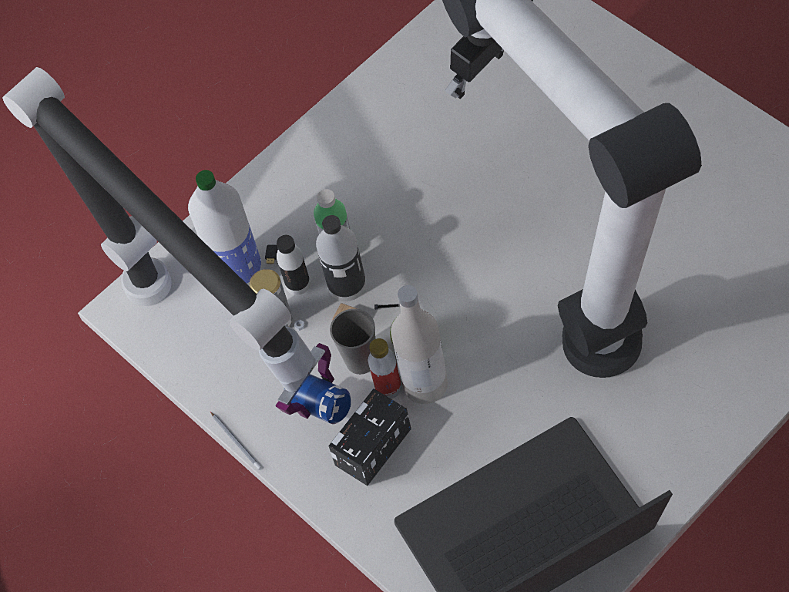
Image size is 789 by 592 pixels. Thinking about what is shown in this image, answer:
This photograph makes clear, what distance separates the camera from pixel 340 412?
8.837 feet

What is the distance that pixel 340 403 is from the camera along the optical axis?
8.806 feet

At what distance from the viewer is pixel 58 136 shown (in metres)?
2.57

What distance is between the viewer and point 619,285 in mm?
2500

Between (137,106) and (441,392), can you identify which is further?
(137,106)

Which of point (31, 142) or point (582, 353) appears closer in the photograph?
point (582, 353)

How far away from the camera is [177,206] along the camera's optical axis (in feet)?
12.42

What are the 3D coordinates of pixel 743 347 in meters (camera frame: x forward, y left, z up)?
(2.779, -0.582, -0.085)

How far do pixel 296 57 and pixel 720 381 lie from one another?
1.61m

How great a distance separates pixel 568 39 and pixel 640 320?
552 mm

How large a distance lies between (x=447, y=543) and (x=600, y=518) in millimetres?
246

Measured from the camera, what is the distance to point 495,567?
8.588ft

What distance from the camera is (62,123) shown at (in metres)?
2.56

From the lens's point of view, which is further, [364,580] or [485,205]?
[364,580]

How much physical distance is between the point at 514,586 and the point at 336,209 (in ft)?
2.56

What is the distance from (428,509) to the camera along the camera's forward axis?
2.68m

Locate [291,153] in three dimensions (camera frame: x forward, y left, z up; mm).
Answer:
(3080, 190, 264)
